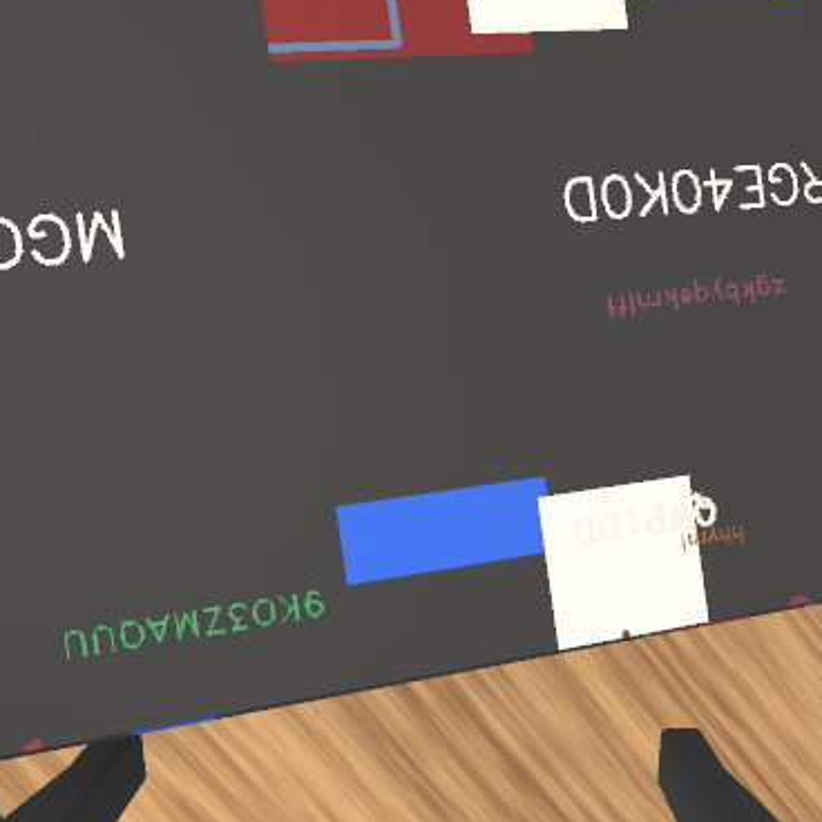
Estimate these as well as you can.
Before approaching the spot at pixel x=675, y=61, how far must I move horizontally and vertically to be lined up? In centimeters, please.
right 4.3 cm; up 10.7 cm
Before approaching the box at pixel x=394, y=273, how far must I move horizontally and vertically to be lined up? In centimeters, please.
left 0.0 cm; up 7.4 cm
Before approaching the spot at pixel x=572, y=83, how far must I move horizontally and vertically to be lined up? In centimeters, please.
right 2.6 cm; up 10.2 cm
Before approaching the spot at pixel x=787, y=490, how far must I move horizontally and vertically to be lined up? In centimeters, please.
right 6.2 cm; up 4.1 cm
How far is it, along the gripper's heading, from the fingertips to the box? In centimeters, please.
0.5 cm
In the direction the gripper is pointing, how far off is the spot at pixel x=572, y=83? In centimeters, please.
1.8 cm
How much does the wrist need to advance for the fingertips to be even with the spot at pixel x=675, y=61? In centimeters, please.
2.2 cm
